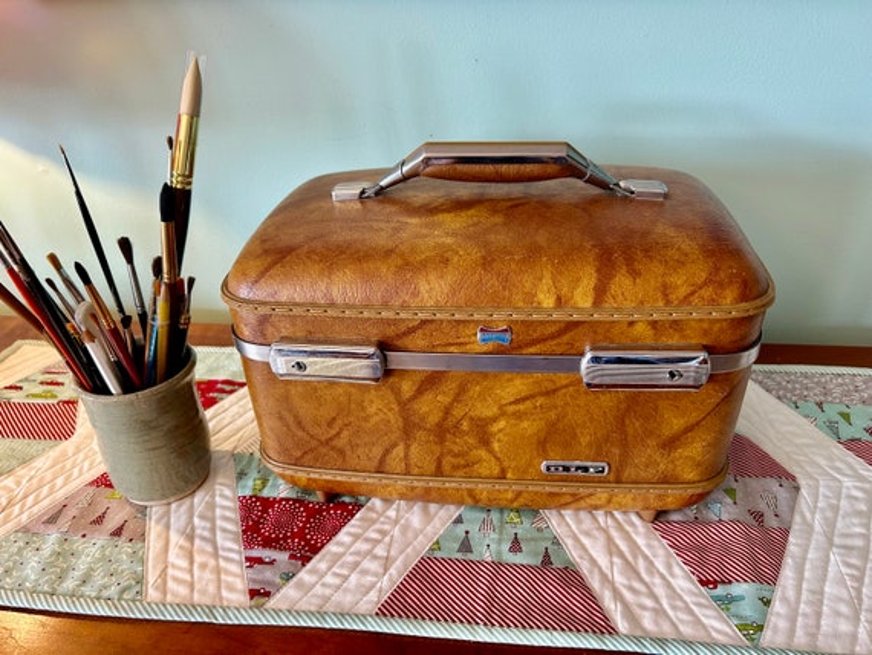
End to end, the vintage suitcase seen at 497,331 spans about 14 in.
End to end, the case lid seen at 502,250 spans about 13 in.
End to end, the chrome latch plate seen at 644,369 spans about 3 in.
The z-distance from the camera to the vintage suitcase seen at 497,331 is 21 in.
